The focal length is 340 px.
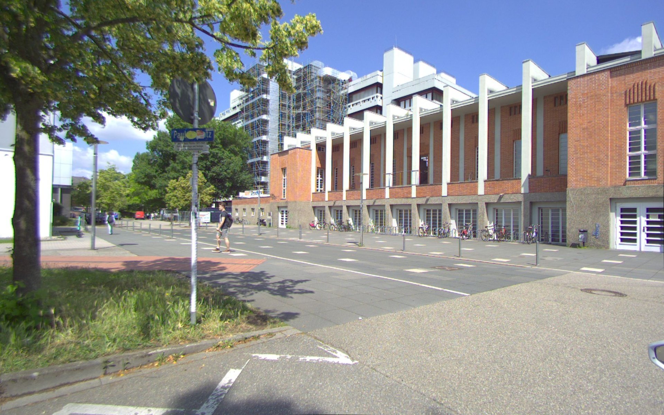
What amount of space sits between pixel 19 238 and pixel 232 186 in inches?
2458

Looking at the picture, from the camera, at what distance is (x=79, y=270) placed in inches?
301

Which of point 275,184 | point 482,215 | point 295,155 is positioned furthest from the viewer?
point 275,184

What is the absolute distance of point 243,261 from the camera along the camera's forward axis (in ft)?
32.7

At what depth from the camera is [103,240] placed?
1573 centimetres

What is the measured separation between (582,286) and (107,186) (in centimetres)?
4239

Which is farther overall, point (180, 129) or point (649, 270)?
point (649, 270)

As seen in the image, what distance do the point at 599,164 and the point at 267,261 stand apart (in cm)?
1785

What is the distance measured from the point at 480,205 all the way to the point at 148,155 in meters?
59.7

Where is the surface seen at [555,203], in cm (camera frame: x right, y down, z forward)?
(1392, -37, 2141)

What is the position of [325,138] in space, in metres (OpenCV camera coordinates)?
(-0.98, -7.72, 38.06)

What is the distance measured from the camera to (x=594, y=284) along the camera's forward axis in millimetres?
8106

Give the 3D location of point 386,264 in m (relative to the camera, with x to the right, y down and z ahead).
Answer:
(1.57, 1.61, 10.40)

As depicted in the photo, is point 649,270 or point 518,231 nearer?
point 649,270

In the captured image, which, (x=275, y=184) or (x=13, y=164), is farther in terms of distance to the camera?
(x=275, y=184)

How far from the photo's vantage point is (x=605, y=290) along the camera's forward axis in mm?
7463

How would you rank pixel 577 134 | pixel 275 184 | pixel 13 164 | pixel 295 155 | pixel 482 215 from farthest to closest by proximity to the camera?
pixel 275 184 → pixel 295 155 → pixel 482 215 → pixel 577 134 → pixel 13 164

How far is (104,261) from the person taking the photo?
9.44 m

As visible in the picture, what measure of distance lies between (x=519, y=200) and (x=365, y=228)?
1329 cm

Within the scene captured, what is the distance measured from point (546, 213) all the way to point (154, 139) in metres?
63.1

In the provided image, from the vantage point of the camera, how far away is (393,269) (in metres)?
9.27

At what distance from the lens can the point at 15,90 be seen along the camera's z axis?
373 cm

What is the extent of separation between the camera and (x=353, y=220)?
1414 inches
